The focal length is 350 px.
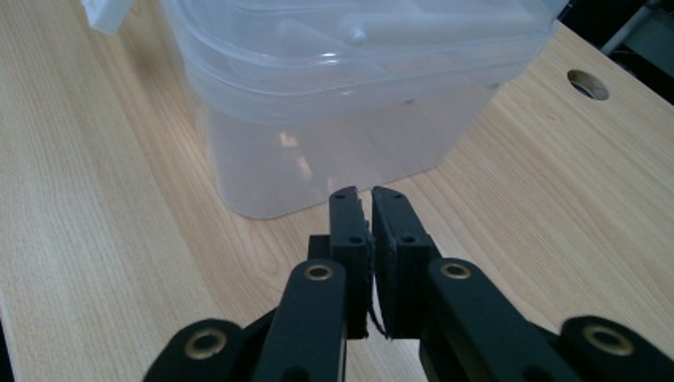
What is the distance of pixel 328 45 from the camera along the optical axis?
0.432 ft

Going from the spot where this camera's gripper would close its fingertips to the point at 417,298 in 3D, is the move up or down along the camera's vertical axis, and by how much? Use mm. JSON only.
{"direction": "down", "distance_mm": 18}

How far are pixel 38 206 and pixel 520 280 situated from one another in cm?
28.7

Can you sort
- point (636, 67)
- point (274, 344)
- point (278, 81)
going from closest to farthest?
point (274, 344) → point (278, 81) → point (636, 67)

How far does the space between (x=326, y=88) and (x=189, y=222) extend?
0.115 metres

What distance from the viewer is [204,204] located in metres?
0.205

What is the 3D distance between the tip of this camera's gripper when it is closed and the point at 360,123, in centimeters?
7.4

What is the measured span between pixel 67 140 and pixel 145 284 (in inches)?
4.24

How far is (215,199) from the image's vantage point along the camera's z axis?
20.8 centimetres

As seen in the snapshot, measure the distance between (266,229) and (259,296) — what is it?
4.0 centimetres

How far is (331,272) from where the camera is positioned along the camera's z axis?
0.072 meters

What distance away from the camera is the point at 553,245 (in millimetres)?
246

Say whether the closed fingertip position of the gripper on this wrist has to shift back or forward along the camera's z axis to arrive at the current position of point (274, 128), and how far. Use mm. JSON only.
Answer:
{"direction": "forward", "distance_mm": 38}

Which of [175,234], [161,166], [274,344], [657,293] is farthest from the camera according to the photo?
[657,293]

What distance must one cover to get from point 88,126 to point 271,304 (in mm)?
162

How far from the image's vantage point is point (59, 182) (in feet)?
0.636

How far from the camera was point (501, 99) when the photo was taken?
32.9 centimetres

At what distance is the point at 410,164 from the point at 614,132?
0.249 metres

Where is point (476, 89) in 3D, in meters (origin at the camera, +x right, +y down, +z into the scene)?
(0.079, -0.057, 0.195)

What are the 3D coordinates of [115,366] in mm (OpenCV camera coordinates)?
(-99, 79, 153)

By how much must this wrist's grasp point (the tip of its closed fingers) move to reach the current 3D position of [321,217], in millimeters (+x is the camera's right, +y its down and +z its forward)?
(-18, 10, 106)

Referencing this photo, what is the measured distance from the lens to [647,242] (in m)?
0.267

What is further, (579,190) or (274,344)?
(579,190)

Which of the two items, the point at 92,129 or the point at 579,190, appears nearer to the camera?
the point at 92,129

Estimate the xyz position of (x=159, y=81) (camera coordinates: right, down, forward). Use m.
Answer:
(-0.128, -0.079, 0.249)

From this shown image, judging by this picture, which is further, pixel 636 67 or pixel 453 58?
pixel 636 67

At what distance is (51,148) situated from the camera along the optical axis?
0.667 feet
